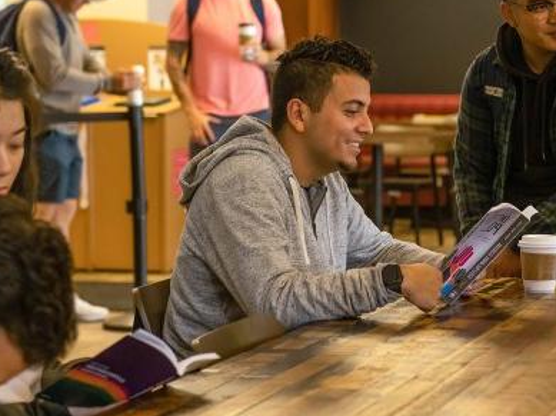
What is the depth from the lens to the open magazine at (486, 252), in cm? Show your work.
Edges: (533, 206), (442, 302)
Real size across the view ≈ 29.0 cm
Size in pixels = √((533 − 442)² + (302 − 206)²) = 132 px
Focal length ≈ 1610 px
Distance = focal length × real size ÷ size in pixels = 1610 × 29.0 ÷ 132 = 353.7 cm
